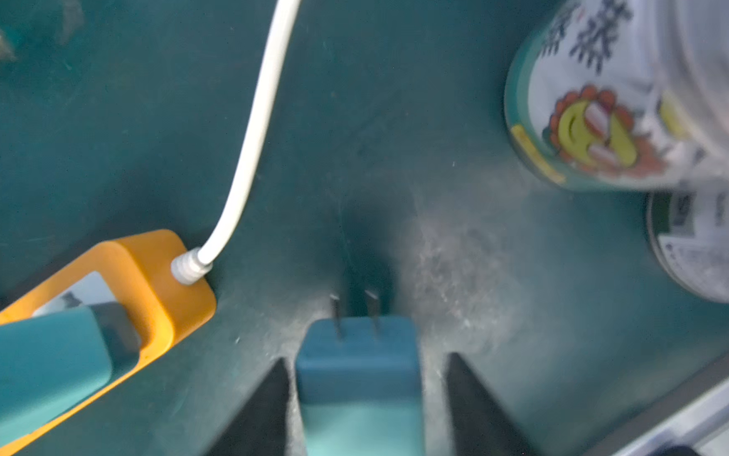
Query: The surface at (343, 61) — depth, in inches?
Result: 5.4 in.
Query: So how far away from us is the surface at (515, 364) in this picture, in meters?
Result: 0.149 m.
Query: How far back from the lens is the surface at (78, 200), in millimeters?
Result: 141 mm.
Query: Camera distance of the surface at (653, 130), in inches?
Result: 2.9 in.
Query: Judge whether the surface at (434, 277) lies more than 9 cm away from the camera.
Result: Yes.
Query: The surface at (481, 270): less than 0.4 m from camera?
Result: Yes.
